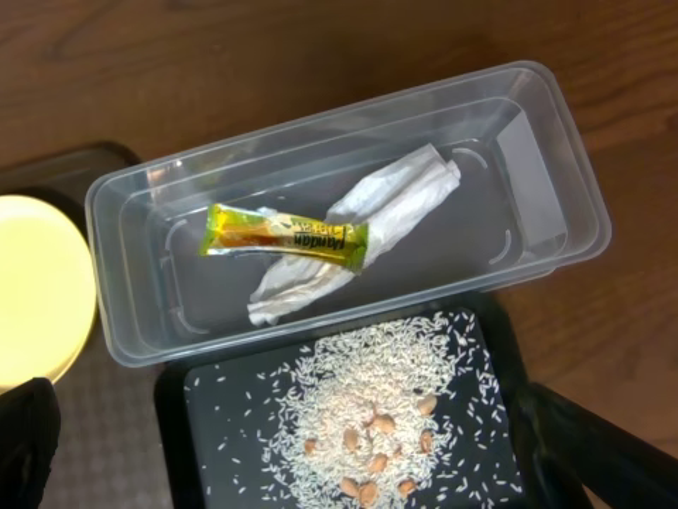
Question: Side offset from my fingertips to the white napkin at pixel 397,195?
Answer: With respect to the gripper tips, the lateral displacement of the white napkin at pixel 397,195 is 93 mm right.

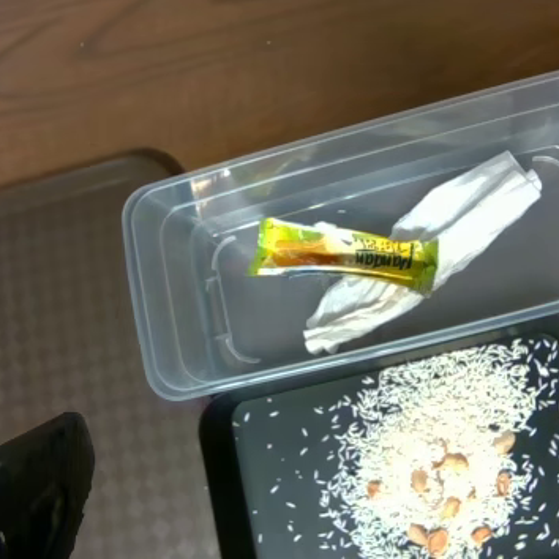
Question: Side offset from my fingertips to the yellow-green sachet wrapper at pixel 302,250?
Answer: With respect to the gripper tips, the lateral displacement of the yellow-green sachet wrapper at pixel 302,250 is 28 mm left.

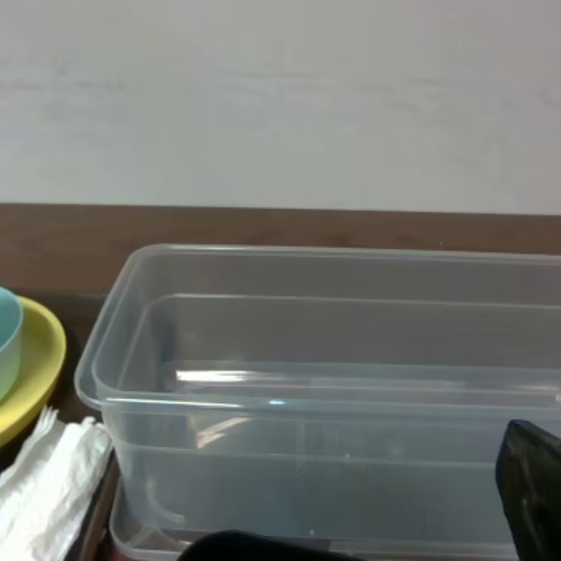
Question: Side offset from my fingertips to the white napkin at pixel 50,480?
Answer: With respect to the gripper tips, the lateral displacement of the white napkin at pixel 50,480 is 97 mm left.

